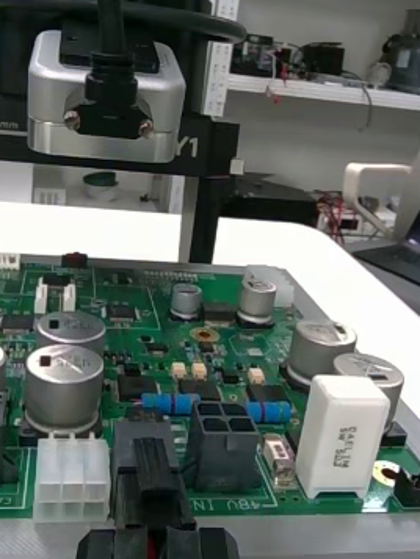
- the spot at pixel 325,165 distance from viewpoint (metres): 2.96
- the spot at pixel 212,201 depth value (metres): 0.25
- the spot at pixel 383,523 or the spot at pixel 11,179 farther away: spot at pixel 11,179
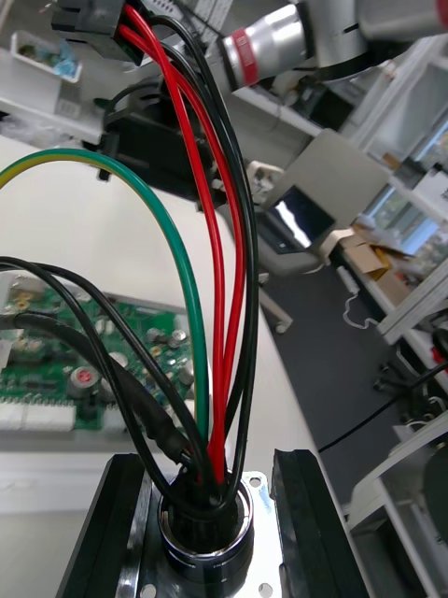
- the spot at pixel 380,225 distance from viewpoint (metres): 3.52
- the spot at pixel 294,435 depth value (metres): 0.55
- the spot at pixel 109,434 or the spot at pixel 421,547 farther away: spot at pixel 421,547
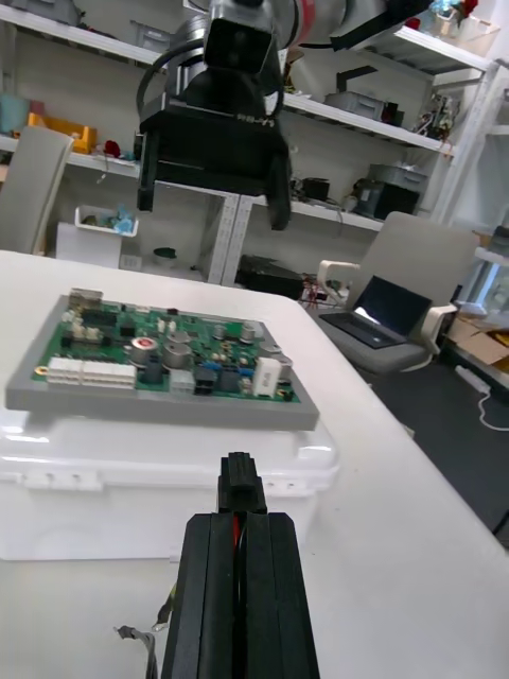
- the spot at pixel 104,376 distance from viewpoint (metres): 0.25
- the spot at pixel 148,285 depth value (metres): 0.92
- the spot at pixel 178,523 or the spot at pixel 408,210 farther away: spot at pixel 408,210
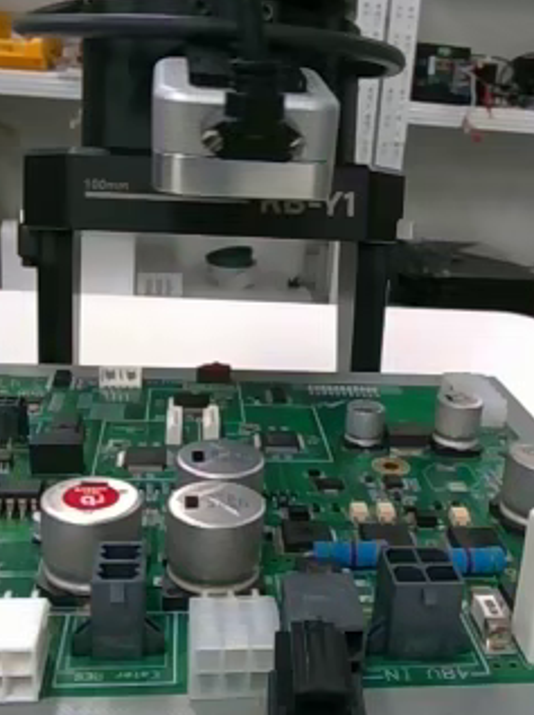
- the spot at pixel 66,601 distance from viewpoint (metres): 0.16
- the spot at pixel 25,140 depth value (metres): 2.74
- the spot at pixel 43,111 or the spot at pixel 82,447 farther away: spot at pixel 43,111
